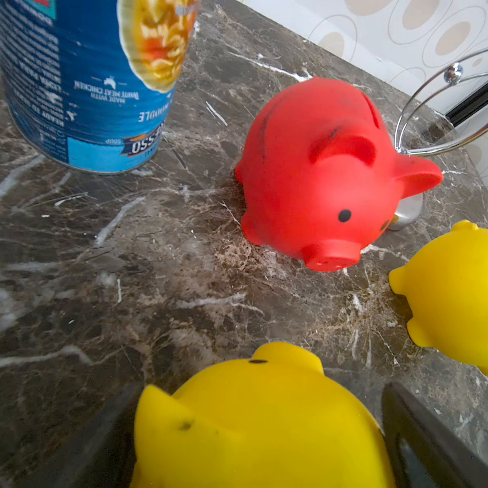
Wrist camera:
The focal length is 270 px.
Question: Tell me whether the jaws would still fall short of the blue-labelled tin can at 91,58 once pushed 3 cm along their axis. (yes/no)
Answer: yes

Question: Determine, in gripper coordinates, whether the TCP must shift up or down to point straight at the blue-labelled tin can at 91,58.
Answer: In the gripper frame, pointing straight at the blue-labelled tin can at 91,58 requires the gripper to move up.

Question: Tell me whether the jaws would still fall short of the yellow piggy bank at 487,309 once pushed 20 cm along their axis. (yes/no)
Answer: no

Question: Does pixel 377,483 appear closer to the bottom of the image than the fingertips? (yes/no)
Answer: Yes.

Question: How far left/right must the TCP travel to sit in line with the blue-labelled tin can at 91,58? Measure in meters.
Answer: Roughly 0.068 m left for the blue-labelled tin can at 91,58.

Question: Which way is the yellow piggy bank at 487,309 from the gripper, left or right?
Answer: Looks like right.

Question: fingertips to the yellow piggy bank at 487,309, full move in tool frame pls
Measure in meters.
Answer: The TCP reaches the yellow piggy bank at 487,309 after a tool-frame translation of 0.173 m right, 0.048 m down and 0.102 m forward.

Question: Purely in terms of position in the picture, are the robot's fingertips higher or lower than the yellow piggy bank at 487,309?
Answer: The robot's fingertips are lower in the picture.

